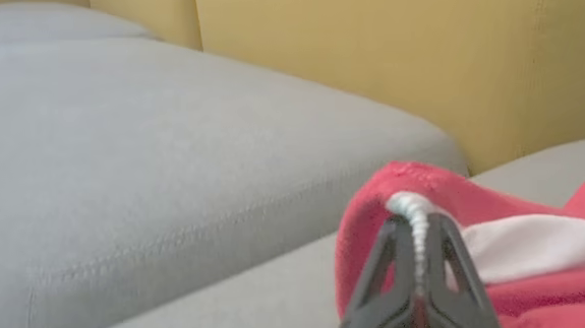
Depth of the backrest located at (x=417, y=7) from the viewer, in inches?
29.3 inches
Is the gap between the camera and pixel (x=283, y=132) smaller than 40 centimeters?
no
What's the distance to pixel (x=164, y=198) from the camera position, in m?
0.487 meters
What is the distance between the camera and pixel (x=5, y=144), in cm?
63.4 centimeters
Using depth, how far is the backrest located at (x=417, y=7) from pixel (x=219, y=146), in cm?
38.6 centimeters
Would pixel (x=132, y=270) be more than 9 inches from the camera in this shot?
yes
